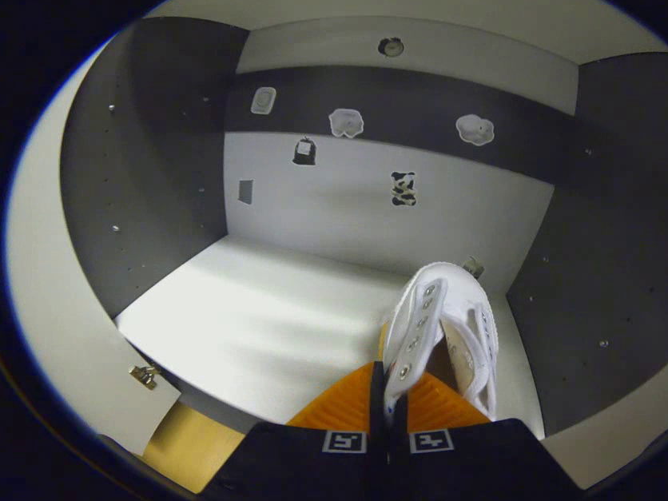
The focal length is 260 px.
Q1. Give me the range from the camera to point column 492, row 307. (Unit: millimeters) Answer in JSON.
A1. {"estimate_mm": 306}

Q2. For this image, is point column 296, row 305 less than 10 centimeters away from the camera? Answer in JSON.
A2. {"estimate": false}

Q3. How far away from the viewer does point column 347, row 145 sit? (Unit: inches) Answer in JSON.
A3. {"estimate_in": 12.2}

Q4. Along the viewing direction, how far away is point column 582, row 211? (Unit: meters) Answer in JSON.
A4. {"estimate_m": 0.170}

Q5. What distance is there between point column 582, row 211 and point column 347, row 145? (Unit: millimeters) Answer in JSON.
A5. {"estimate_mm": 301}

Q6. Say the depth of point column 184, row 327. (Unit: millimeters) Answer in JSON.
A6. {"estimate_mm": 243}

